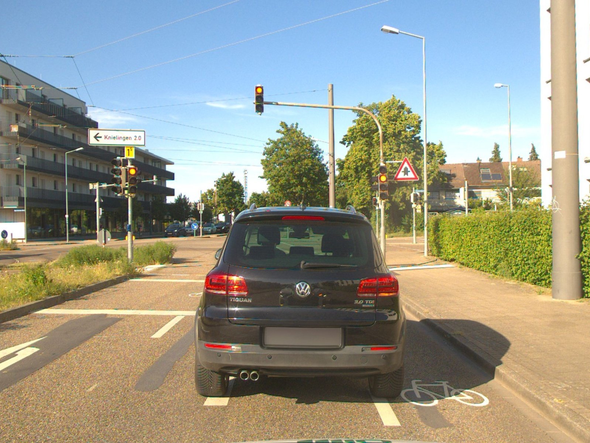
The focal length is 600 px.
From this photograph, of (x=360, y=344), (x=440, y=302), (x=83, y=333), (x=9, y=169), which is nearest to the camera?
(x=360, y=344)

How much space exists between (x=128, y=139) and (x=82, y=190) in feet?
197

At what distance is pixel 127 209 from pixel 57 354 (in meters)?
70.5

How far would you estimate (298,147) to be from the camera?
6698cm

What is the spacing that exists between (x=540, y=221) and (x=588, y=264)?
2.15 m

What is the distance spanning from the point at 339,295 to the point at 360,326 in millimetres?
279

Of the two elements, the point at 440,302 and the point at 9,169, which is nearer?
the point at 440,302

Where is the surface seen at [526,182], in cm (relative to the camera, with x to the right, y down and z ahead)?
(2435, -388, 6193)

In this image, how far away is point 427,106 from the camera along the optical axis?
77.2ft

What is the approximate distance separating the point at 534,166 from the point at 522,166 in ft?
40.8

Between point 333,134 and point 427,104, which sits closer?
point 427,104

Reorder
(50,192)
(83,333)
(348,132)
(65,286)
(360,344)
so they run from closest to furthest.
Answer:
(360,344), (83,333), (65,286), (348,132), (50,192)

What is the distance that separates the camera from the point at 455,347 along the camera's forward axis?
24.8 ft

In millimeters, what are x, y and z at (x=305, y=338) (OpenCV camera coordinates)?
(86, 869, 4655)

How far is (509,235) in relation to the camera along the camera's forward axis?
566 inches

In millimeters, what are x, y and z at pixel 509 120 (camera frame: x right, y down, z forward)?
(11411, -5115, 31265)

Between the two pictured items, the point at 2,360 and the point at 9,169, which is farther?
the point at 9,169

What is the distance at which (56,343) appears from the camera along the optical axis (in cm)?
755

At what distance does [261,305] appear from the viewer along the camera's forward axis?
4.75 m

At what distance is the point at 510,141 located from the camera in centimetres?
3127

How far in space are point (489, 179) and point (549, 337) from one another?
223 ft

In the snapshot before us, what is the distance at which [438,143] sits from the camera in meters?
50.9

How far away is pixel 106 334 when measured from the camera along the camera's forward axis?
321 inches
